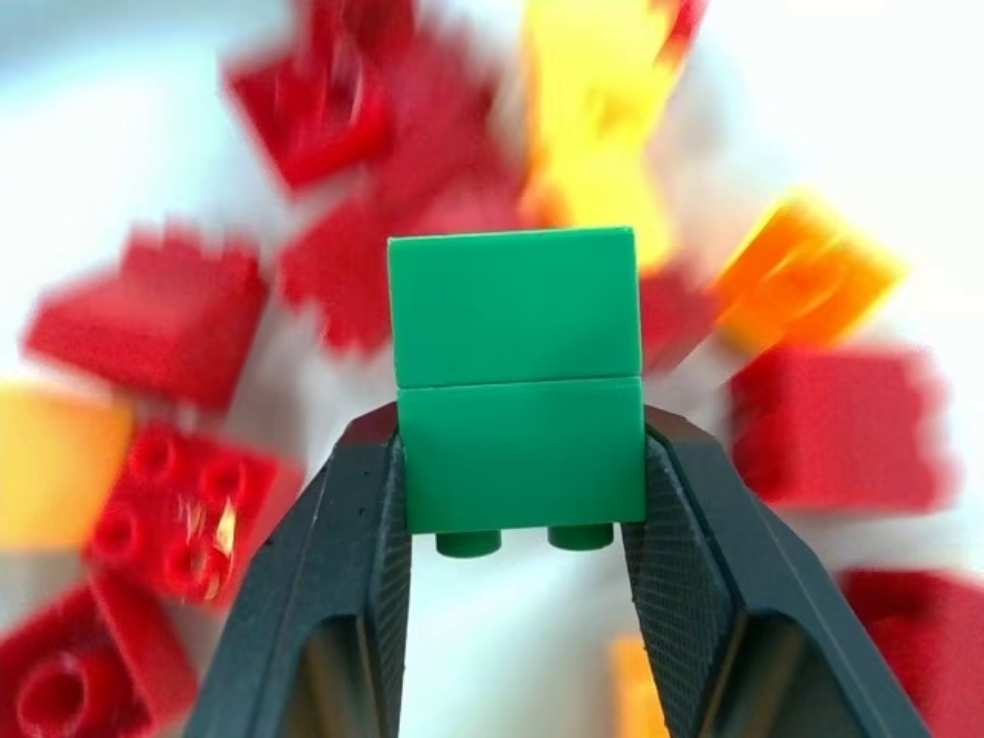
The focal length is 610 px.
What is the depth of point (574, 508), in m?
0.082
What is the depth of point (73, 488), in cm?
11.3
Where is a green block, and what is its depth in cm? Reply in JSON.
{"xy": [528, 306], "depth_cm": 8.2}
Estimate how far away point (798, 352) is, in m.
0.118
